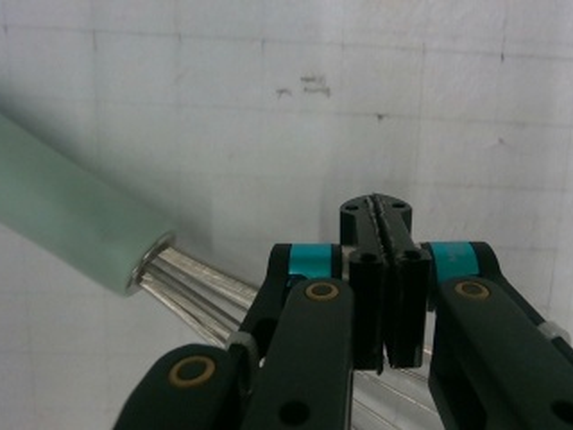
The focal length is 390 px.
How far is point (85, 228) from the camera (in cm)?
11.0
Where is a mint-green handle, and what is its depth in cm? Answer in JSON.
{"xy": [17, 180], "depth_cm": 10.8}
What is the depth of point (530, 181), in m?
0.116
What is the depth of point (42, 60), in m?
0.107
